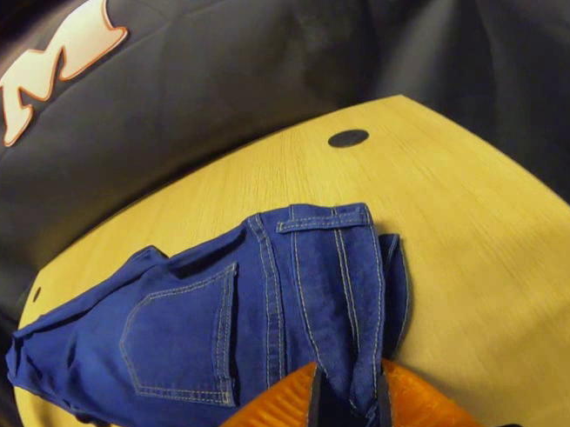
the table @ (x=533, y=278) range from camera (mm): 117
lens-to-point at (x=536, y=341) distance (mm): 90
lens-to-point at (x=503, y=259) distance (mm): 138
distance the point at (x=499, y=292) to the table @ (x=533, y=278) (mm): 28
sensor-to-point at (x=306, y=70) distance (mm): 383
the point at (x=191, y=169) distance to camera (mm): 463
